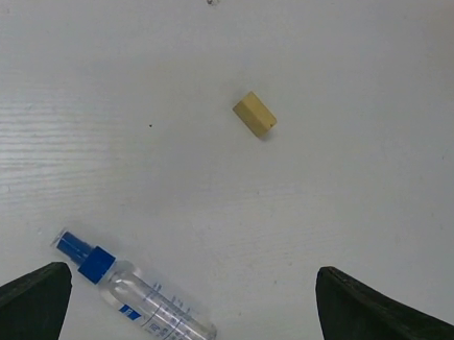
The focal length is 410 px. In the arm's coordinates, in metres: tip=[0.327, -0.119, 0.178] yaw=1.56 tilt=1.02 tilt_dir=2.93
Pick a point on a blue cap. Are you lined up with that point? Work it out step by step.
Blue cap: pixel (95, 262)
Spot straight below the gripper: (134, 271)
Offset right in the picture ≈ -0.026 m
Offset up in the picture ≈ 0.006 m
Picture right, in the arm's axes = (cos(yaw), sin(yaw)) = (cos(1.56), sin(1.56)) = (0.011, 1.000)
Picture up, in the arm's axes = (-sin(yaw), cos(yaw)) = (-1.000, 0.011)
Move = offset right × picture right + offset up × picture up = -0.026 × (0.011, 1.000) + 0.006 × (-1.000, 0.011) = (-0.006, -0.026) m
New position = tip + move = (0.327, -0.119) + (-0.006, -0.026) = (0.321, -0.145) m
Distance to move = √((-0.006)² + (-0.026)²) = 0.027 m
Lined up (within 0.02 m)? 0.027 ≥ 0.02, so no
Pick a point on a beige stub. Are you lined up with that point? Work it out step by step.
Beige stub: pixel (249, 110)
Spot straight below the gripper: (134, 271)
Offset right in the picture ≈ 0.085 m
Offset up in the picture ≈ 0.124 m
Picture right, in the arm's axes = (cos(yaw), sin(yaw)) = (cos(1.56), sin(1.56)) = (0.011, 1.000)
Picture up, in the arm's axes = (-sin(yaw), cos(yaw)) = (-1.000, 0.011)
Move = offset right × picture right + offset up × picture up = 0.085 × (0.011, 1.000) + 0.124 × (-1.000, 0.011) = (-0.123, 0.086) m
New position = tip + move = (0.327, -0.119) + (-0.123, 0.086) = (0.204, -0.033) m
Distance to move = √((-0.123)² + 0.086²) = 0.150 m
Lined up (within 0.02 m)? 0.150 ≥ 0.02, so no
